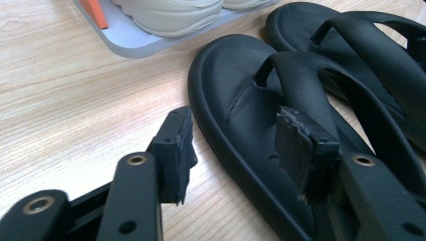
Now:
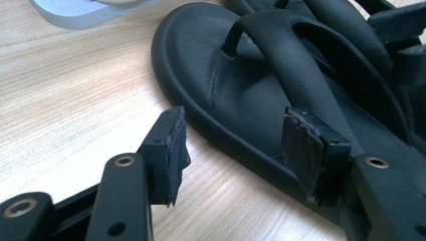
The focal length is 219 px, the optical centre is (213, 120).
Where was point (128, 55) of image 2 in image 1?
[177, 81]
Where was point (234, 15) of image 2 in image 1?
[271, 49]
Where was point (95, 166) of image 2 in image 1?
hidden
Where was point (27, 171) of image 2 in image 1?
[96, 180]
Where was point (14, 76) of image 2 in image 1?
[87, 98]
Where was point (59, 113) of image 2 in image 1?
[121, 131]
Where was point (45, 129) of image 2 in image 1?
[110, 144]
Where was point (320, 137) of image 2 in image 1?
on the gripper
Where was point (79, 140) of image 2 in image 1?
hidden
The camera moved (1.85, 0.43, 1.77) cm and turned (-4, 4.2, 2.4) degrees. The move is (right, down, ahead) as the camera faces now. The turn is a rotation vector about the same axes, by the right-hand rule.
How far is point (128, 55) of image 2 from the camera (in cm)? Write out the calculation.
Same point in image 1: (177, 81)
Lens distortion: small
Corrected for the turn = (177, 81) rotated by (4, -4.2, -2.4) degrees = (158, 66)
Disparity in x = 158 - 128 = 30 px
Pixels from centre = 158 - 213 = -55 px
Depth = (focal length × move right - pixels from centre × move ahead) / disparity = (219 × 1.85 - (-55) × 1.77) / 30 = (405.15 - (-97.35)) / 30 = 502.5 / 30 = 16.8 cm
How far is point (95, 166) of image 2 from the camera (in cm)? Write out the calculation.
Same point in image 1: hidden, so can't triangulate
Depth ≈ 13.0 cm
